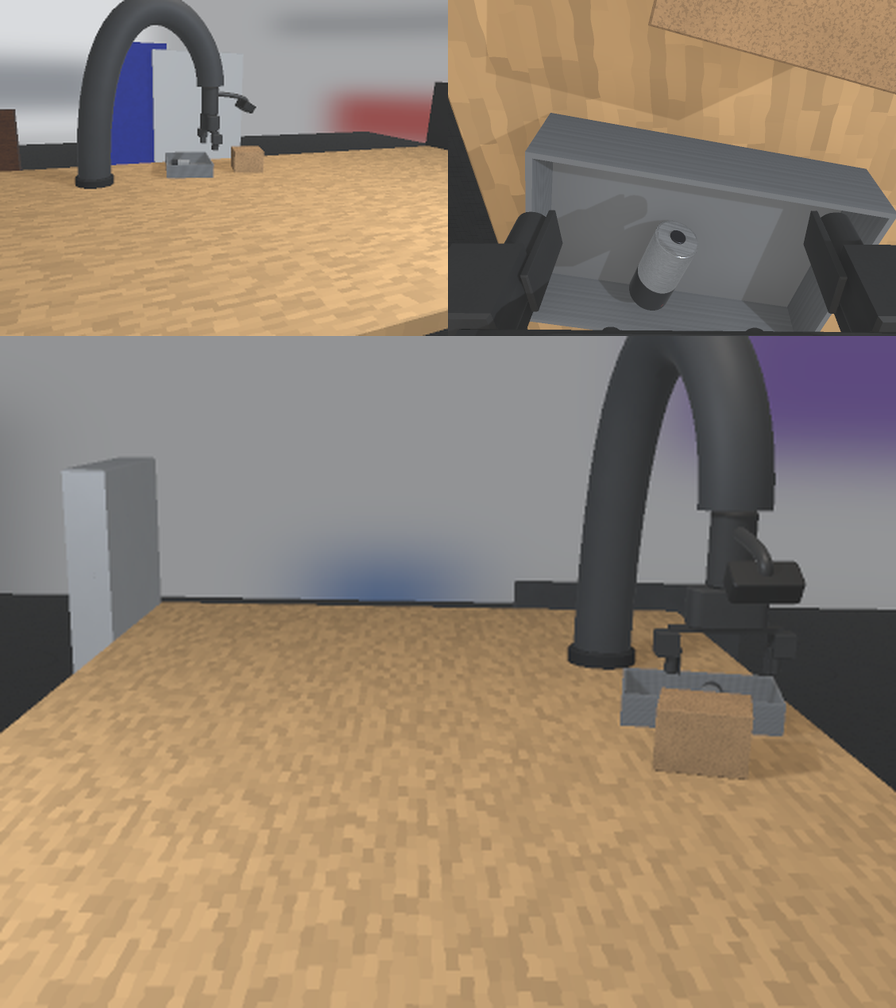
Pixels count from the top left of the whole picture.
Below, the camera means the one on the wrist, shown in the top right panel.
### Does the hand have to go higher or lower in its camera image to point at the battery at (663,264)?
down

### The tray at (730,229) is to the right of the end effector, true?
Yes

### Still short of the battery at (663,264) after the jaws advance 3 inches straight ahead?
No

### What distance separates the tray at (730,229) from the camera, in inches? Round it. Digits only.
9

